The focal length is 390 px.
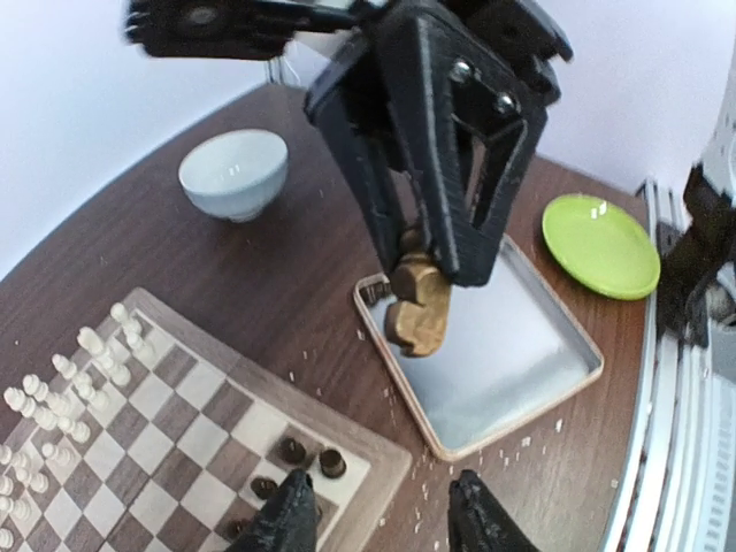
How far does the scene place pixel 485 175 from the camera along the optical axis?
118 mm

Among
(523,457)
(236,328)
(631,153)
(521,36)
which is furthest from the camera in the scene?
(631,153)

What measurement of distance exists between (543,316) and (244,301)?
0.274 m

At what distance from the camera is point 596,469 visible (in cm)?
24.6

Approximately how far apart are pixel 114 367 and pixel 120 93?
444 mm

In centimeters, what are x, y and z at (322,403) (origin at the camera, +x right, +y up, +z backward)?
(-4.3, -8.8, -28.4)

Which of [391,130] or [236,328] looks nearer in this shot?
[391,130]

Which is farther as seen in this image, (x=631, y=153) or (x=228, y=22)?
(x=631, y=153)

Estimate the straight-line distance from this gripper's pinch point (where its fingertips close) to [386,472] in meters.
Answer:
0.151

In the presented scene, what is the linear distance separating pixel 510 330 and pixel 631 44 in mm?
438

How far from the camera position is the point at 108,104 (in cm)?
43.2

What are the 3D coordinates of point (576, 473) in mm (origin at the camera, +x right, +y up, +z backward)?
(151, -141, -246)

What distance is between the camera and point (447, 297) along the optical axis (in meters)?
0.105

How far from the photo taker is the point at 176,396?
0.833 feet

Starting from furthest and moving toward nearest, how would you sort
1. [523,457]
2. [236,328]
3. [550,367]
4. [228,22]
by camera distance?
[236,328]
[550,367]
[523,457]
[228,22]

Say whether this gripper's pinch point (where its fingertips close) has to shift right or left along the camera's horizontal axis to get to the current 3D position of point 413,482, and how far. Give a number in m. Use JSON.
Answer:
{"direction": "right", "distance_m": 0.023}

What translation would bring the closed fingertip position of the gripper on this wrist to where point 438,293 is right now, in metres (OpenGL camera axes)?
(0.015, 0.051, -0.010)

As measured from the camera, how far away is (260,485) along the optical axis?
21.0 centimetres

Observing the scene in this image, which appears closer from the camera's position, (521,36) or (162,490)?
(521,36)

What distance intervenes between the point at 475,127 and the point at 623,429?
0.930ft

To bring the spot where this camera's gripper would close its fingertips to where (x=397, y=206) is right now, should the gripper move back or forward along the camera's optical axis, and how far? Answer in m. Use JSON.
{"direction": "forward", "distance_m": 0.030}

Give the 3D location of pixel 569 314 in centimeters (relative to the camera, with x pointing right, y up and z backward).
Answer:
(17.1, -2.4, -31.9)

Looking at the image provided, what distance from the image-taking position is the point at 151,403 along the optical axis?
0.248m

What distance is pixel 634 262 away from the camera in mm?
373

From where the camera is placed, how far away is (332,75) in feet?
0.431

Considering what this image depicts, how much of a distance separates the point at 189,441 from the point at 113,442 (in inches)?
2.60

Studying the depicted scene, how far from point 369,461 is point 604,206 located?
402mm
